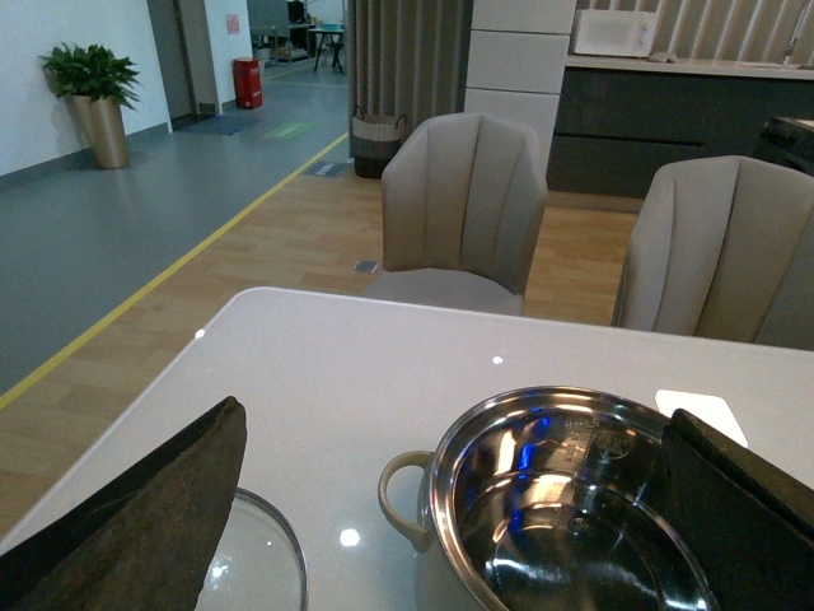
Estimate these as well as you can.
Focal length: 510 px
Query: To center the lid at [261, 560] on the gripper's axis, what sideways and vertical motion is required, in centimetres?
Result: left: 13.4, down: 33.8
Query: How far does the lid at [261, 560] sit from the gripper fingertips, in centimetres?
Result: 41.3
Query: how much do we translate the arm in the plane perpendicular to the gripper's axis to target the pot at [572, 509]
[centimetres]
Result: right: 13.5, down: 29.3
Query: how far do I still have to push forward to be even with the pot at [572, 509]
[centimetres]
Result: 21.3
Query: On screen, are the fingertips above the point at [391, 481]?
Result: yes
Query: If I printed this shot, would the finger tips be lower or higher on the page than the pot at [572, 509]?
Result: higher
